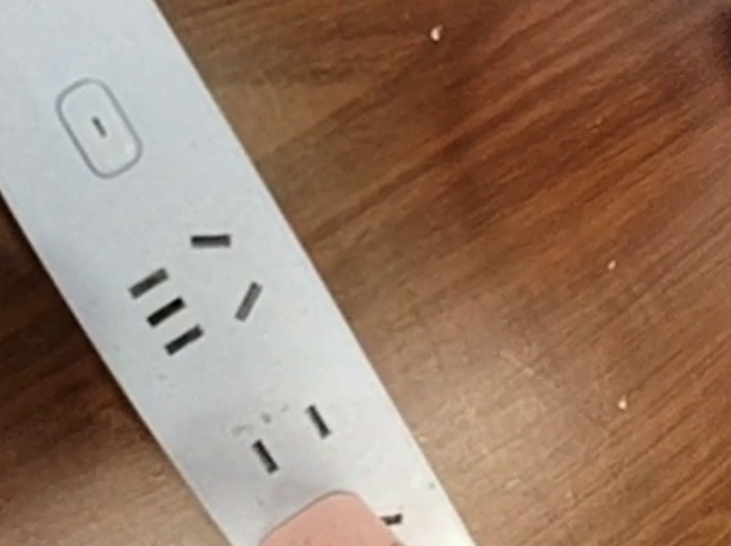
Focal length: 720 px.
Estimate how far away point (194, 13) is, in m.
0.16
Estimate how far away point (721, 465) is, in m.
0.20
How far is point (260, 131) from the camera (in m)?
0.17
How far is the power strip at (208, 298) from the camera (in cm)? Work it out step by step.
Real size ≈ 4.3 cm
Endpoints: (106, 360), (299, 244)
Size in pixels = √((299 − 106)² + (360 − 244)²) = 225 px
Depth = focal length × real size / size in pixels = 720 × 4.3 / 225 = 13.8 cm
